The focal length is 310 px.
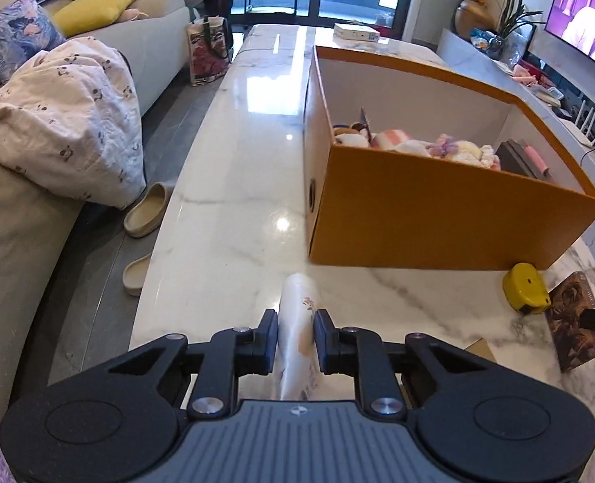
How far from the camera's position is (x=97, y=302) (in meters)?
0.613

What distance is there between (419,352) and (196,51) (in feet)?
4.980

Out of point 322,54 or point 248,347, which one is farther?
point 322,54

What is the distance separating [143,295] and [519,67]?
1.994m

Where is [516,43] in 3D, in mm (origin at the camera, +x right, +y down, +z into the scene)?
(1464, -1332, 1317)

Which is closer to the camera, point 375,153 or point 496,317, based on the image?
point 375,153

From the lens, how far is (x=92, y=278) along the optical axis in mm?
648

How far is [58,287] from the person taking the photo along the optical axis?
0.616 metres

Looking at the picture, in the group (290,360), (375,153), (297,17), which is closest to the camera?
(290,360)

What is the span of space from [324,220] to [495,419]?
0.577 feet

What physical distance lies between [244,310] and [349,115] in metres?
0.275

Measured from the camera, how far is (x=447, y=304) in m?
0.243

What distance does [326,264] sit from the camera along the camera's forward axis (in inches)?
10.14

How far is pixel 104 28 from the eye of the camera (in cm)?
82.4

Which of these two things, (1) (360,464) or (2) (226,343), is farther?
(2) (226,343)

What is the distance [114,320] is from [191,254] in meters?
0.502

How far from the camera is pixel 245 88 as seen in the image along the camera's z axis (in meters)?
0.453

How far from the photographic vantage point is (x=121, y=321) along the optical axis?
1.952 feet

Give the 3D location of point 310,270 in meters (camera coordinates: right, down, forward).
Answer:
(0.011, 0.024, 0.254)

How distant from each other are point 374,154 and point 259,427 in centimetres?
15.2

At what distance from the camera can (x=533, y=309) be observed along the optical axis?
229 mm

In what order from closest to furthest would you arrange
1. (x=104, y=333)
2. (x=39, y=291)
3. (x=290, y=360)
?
(x=290, y=360) → (x=39, y=291) → (x=104, y=333)

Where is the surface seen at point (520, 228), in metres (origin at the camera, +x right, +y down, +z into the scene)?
(0.195, -0.012, 0.215)
